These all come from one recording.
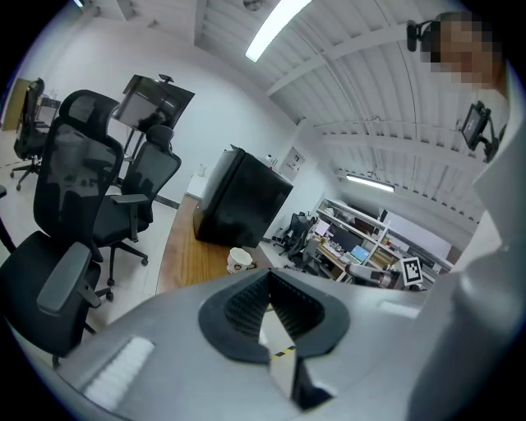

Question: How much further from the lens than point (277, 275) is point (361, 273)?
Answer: Estimated 0.124 meters.

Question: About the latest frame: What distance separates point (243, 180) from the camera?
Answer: It's about 0.551 meters away.

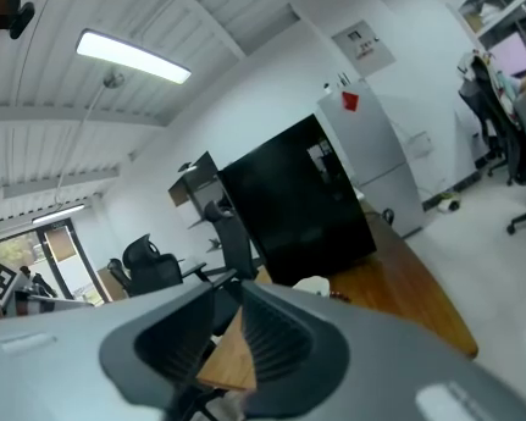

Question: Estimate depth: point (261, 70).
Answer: Its depth is about 1.933 meters.

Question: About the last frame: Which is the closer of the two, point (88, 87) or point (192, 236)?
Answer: Point (88, 87), I think.

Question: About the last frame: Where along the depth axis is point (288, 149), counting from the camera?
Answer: Its depth is about 0.528 meters.

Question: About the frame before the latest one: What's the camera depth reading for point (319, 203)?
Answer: Close to 3.497 meters.

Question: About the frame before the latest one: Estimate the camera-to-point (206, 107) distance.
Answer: About 1.532 meters from the camera.

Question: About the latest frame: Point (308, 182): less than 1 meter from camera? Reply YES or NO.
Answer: YES

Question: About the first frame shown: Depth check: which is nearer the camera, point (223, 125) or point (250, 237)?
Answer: It's point (250, 237).

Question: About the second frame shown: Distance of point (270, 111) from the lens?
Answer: Estimated at 2.055 meters.

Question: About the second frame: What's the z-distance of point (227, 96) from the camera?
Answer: 2.154 meters from the camera.

